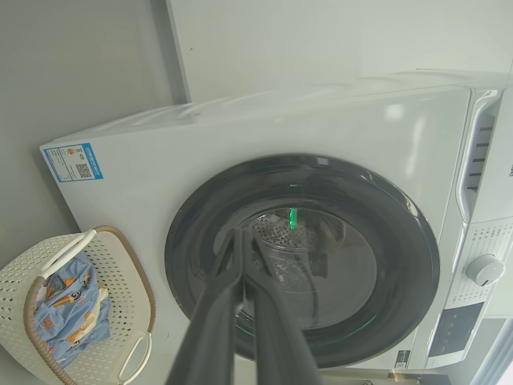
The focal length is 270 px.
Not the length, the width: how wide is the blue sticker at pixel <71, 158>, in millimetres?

64mm.

